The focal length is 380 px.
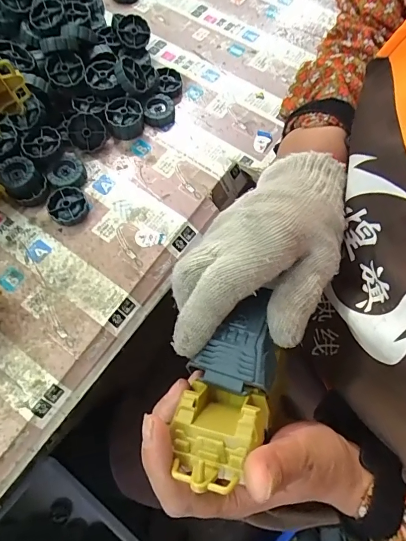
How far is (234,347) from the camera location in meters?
0.244

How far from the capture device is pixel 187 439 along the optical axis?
0.224m

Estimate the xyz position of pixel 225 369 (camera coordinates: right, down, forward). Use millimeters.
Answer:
(14, 63, 245)

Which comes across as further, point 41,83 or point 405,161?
point 41,83

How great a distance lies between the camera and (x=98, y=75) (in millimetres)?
402

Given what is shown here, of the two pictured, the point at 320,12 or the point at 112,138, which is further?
the point at 320,12

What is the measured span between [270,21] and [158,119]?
22.9 cm

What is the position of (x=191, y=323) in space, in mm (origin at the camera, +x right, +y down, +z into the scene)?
(-7, 33, 239)

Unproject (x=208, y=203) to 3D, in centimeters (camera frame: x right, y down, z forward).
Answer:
(0.6, -7.1, 39.9)

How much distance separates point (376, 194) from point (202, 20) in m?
0.383

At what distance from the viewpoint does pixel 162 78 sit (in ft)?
1.417

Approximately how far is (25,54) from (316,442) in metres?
0.453

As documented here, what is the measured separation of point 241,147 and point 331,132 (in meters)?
0.137

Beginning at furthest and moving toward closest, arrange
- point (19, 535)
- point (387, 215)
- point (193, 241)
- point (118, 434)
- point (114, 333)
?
point (19, 535) → point (118, 434) → point (193, 241) → point (114, 333) → point (387, 215)

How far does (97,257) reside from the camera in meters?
0.372

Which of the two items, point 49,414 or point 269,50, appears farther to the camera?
point 269,50

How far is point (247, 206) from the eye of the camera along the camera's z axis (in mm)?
264

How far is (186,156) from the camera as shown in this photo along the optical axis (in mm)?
414

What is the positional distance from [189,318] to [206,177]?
0.693ft

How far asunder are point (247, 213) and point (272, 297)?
0.191 feet

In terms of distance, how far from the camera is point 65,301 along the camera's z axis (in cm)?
35.6

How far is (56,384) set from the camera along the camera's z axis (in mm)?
331

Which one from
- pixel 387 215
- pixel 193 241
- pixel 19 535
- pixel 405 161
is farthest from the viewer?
pixel 19 535
